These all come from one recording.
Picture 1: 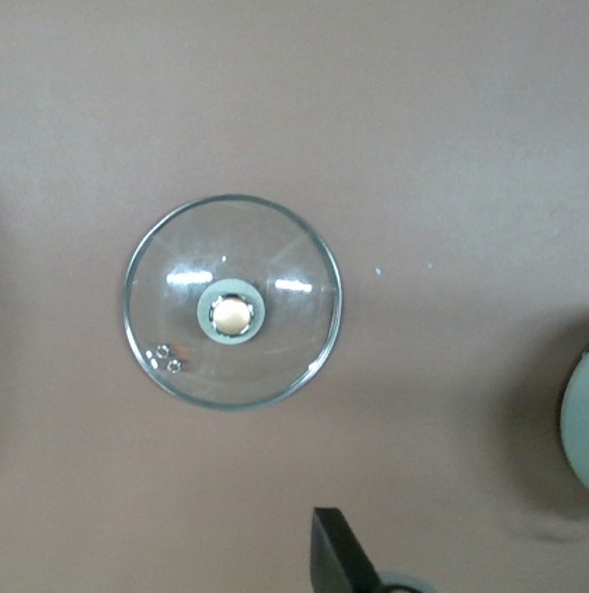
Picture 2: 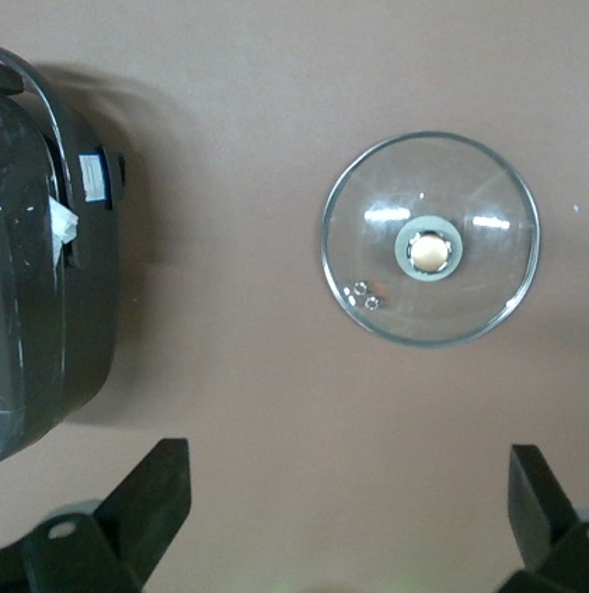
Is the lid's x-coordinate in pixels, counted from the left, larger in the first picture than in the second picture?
no
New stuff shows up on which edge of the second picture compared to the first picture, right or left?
left
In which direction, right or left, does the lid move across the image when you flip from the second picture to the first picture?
left
